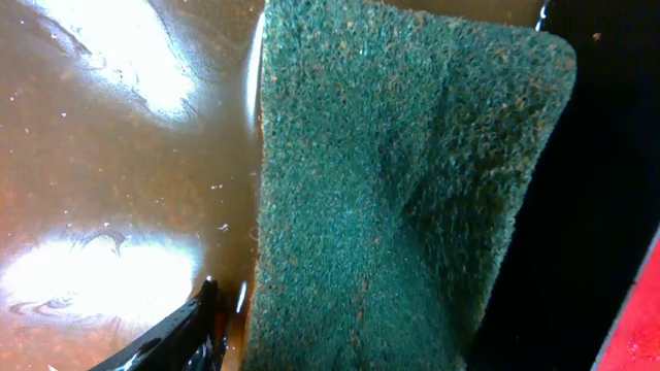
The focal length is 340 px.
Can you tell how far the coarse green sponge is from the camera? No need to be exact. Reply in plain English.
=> I'd estimate 8 cm.
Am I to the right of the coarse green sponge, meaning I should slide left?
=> no
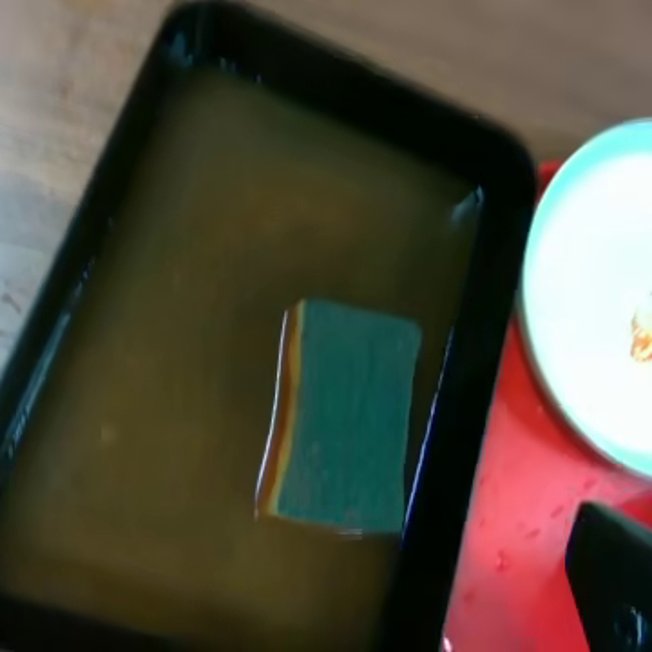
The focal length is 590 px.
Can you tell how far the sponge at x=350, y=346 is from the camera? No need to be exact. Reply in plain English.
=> I'd estimate 26 cm.
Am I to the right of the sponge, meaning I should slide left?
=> no
